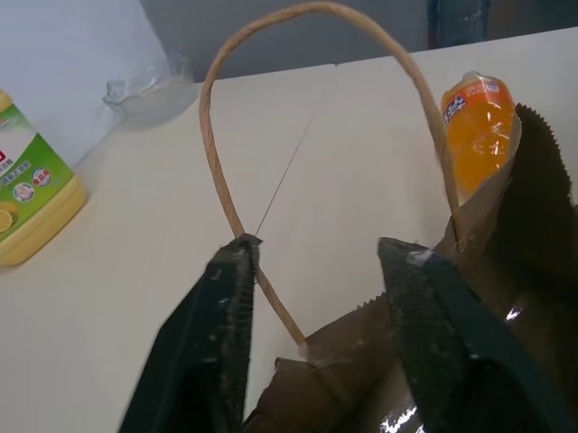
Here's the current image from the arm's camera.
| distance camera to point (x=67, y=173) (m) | 0.46 |
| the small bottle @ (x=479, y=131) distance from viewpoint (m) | 0.26 |
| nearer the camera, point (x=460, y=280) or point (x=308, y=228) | point (x=460, y=280) |
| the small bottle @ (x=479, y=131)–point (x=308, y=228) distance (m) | 0.16 |
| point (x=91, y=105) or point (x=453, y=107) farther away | point (x=91, y=105) |
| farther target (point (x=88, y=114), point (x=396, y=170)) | point (x=88, y=114) |
